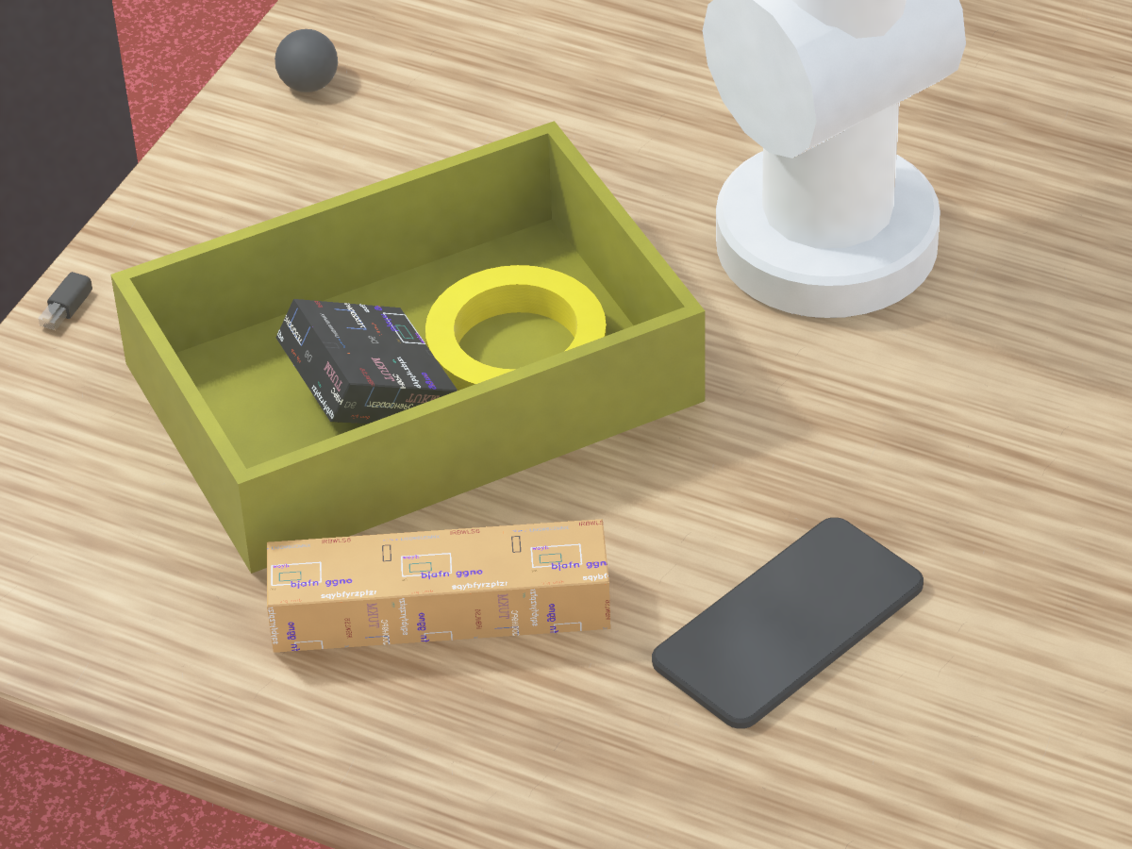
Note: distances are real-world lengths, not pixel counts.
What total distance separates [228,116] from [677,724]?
1.996ft

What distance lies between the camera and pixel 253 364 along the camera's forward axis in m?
2.047

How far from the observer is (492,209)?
6.904 feet

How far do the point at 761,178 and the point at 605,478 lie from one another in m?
0.253

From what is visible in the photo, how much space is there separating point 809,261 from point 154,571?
449 millimetres

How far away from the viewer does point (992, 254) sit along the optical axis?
6.898ft

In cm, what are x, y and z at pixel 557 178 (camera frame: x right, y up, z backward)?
(-0.6, 15.6, -209.8)

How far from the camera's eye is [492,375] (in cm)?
199.9

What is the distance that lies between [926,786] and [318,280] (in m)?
0.529

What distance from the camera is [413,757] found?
1.826 metres

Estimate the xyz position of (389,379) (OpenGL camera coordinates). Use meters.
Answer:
(-0.105, 0.027, -1.965)

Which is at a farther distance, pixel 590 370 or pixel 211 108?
pixel 211 108

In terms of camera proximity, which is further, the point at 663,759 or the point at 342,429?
the point at 342,429

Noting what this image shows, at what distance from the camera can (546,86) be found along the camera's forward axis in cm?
223.5

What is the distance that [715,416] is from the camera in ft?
6.585

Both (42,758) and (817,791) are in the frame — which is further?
(42,758)

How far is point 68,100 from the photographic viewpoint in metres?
2.795
